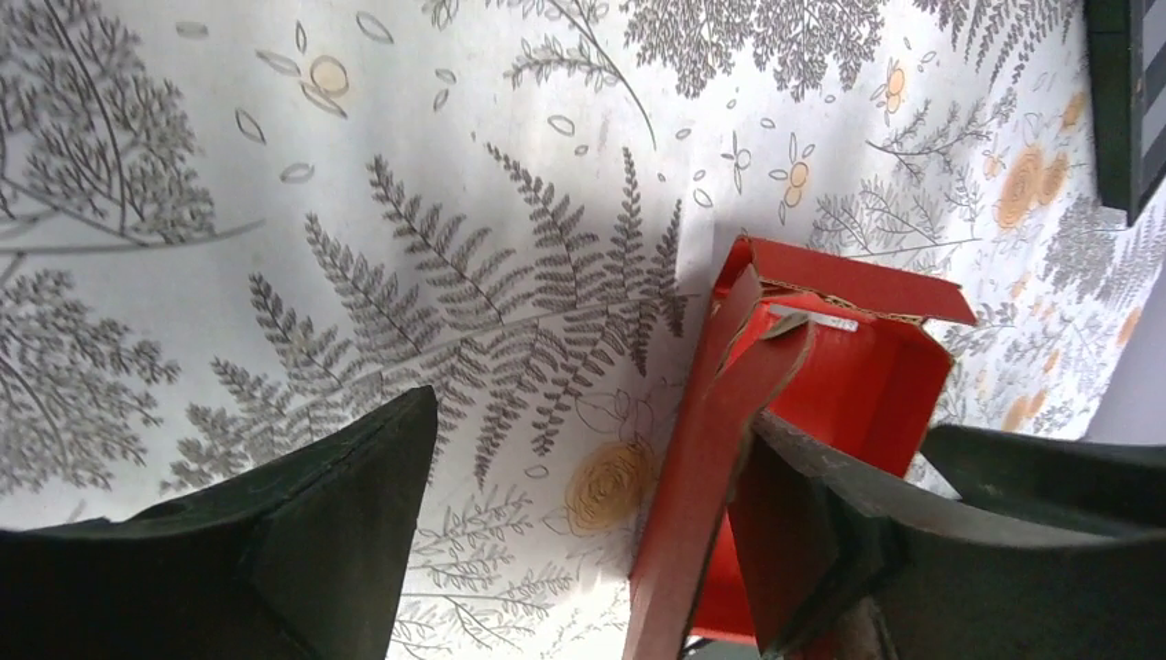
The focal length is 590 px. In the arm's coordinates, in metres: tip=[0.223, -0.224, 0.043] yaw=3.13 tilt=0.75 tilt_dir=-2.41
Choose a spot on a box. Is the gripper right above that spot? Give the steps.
Box: pixel (843, 371)
Spot straight below the gripper: (512, 362)
Gap right in the image ≈ 0.116 m
Gap up in the image ≈ -0.021 m
Image right, in the arm's axes = (cos(yaw), sin(yaw)) = (cos(3.13), sin(3.13)) = (-1.000, 0.012)
Image up, in the arm's axes = (-sin(yaw), cos(yaw)) = (-0.012, -1.000)
Move = gap right × image right + gap up × image up = 0.116 × (-1.000, 0.012) + (-0.021) × (-0.012, -1.000) = (-0.116, 0.022) m
New position = tip + move = (0.223, -0.224) + (-0.116, 0.022) = (0.107, -0.202) m
Distance to move = √((-0.116)² + 0.022²) = 0.118 m
Lined up (within 0.02 m)? 0.118 ≥ 0.02, so no
